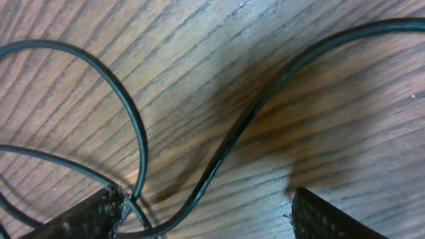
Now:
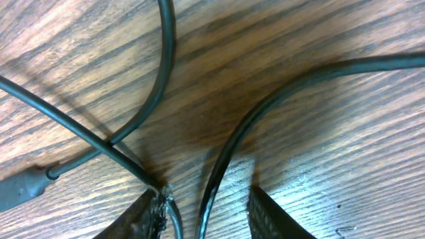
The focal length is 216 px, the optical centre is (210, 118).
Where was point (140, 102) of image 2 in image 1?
[190, 221]
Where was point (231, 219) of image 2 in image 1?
out of view
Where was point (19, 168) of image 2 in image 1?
out of view
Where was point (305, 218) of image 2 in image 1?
out of view
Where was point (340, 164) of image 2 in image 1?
out of view
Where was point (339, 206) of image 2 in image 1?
out of view
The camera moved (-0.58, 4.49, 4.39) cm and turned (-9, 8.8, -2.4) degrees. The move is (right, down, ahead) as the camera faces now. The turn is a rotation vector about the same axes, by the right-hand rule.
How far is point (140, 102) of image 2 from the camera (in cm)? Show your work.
Same point in image 1: (190, 221)
Lens distortion: small
With the camera's turn undone = (190, 221) rotated by (9, -8.8, 2.4) degrees = (154, 183)
Shift in y = 183 - 102 = 81 px
Pixels from centre = 183 - 118 = 65 px
Depth = (focal length * move down - pixels from centre * move ahead) / shift = (216 * 4.49 - 65 * 4.39) / 81 = (969.84 - 285.35) / 81 = 684.49 / 81 = 8.5 cm
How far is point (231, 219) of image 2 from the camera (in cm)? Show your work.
Same point in image 1: out of view, so can't triangulate
Depth: about 10.4 cm
